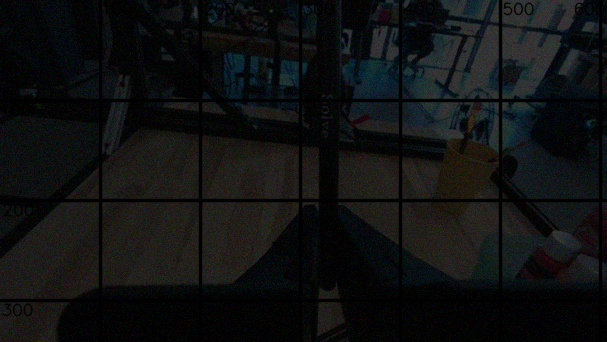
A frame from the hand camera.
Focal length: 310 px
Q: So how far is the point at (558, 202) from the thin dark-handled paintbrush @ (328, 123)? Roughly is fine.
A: 9 feet
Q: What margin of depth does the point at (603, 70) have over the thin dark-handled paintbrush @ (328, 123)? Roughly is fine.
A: 9 feet
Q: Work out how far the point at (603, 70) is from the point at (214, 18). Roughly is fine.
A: 11 feet
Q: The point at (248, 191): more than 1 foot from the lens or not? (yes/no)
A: yes
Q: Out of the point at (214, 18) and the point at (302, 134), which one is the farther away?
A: the point at (214, 18)
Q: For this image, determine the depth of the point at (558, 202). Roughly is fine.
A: 7 feet
